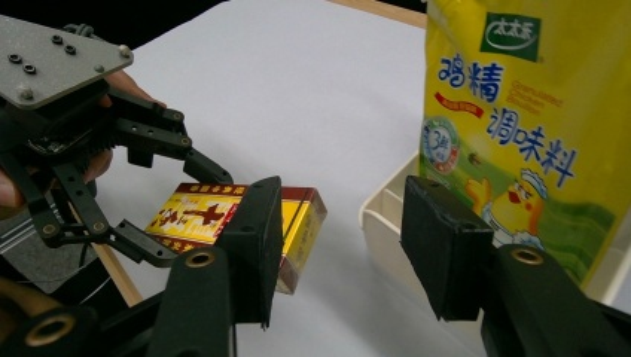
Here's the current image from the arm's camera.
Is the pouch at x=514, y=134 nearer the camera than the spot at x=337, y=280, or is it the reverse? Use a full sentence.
Of the pouch at x=514, y=134 and the spot at x=337, y=280, the lower depth value goes to the pouch at x=514, y=134.

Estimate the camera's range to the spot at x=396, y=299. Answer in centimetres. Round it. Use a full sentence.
The camera sees the spot at x=396, y=299 at a depth of 26 cm.

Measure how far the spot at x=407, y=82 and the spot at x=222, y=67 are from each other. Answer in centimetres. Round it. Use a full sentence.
In the real scene, the spot at x=407, y=82 and the spot at x=222, y=67 are separated by 28 cm, point to point.

